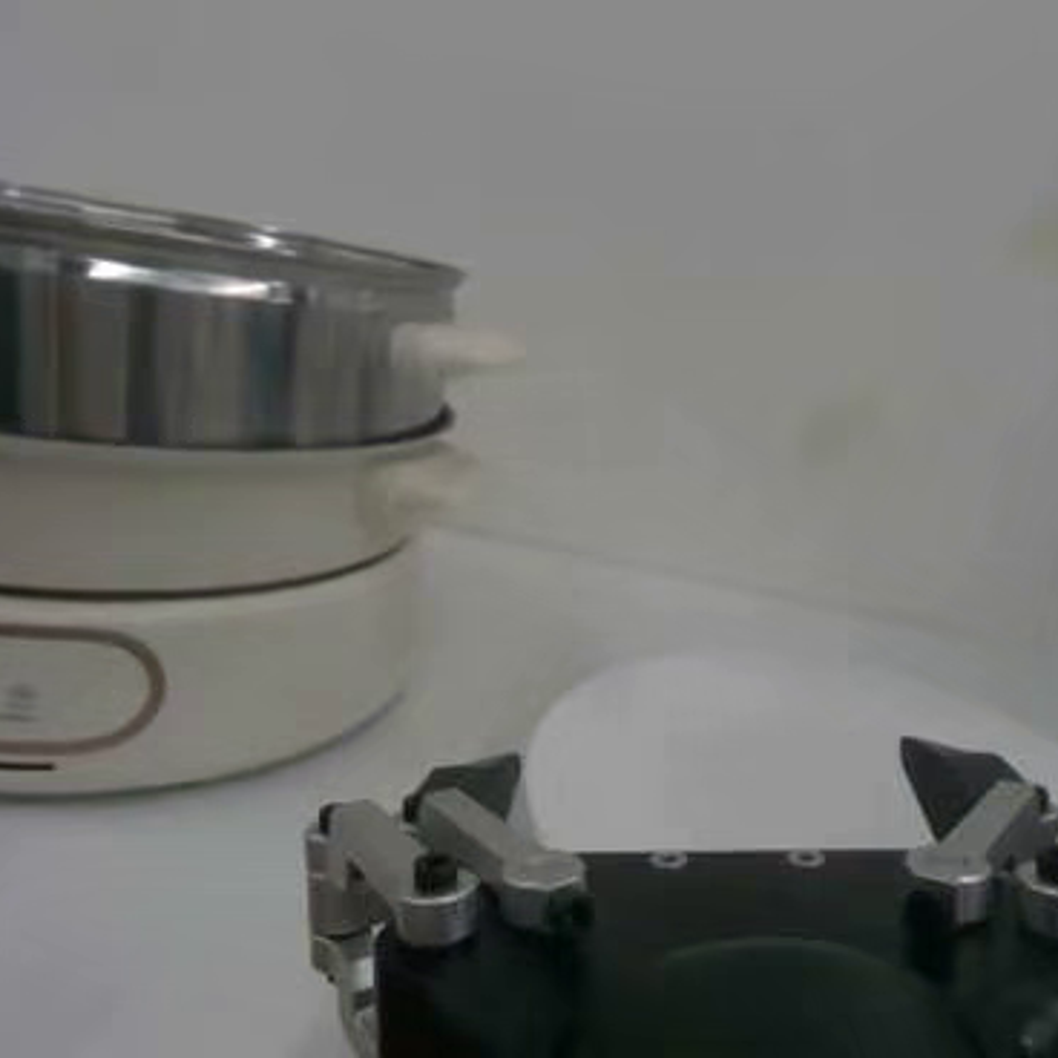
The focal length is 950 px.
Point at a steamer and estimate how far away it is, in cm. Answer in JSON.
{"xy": [61, 317], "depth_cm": 31.1}
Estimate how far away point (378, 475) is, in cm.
40.4
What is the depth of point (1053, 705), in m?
0.669
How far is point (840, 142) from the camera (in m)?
0.706
